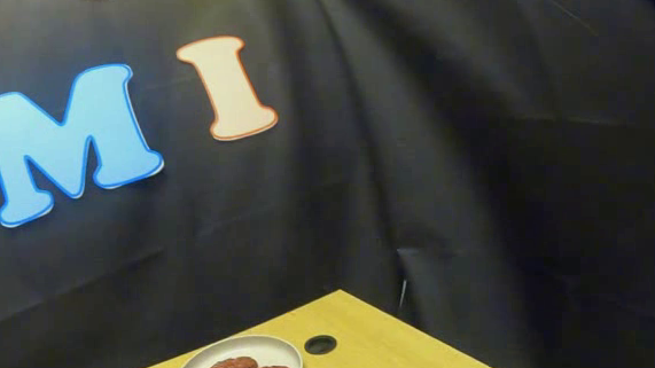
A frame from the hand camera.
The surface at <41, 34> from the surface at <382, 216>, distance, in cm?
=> 94.3 cm
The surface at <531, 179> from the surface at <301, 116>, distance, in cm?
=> 54.7 cm
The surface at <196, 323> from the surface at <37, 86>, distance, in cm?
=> 68.8 cm
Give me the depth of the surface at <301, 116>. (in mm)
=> 912 mm
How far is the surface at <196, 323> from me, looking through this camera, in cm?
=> 70.5 cm
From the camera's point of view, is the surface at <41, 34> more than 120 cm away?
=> nope
